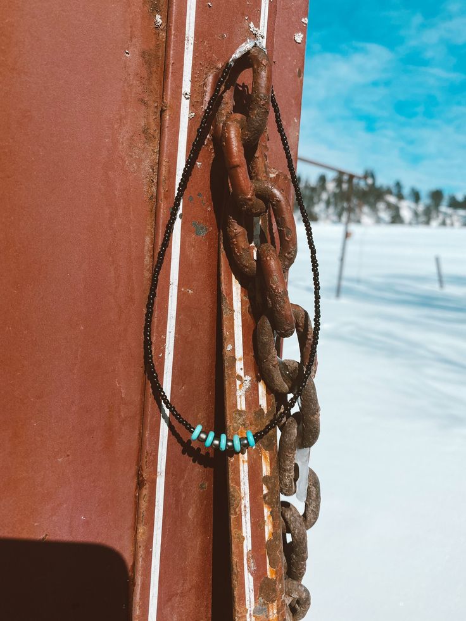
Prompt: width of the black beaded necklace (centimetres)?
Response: About 7.9 cm.

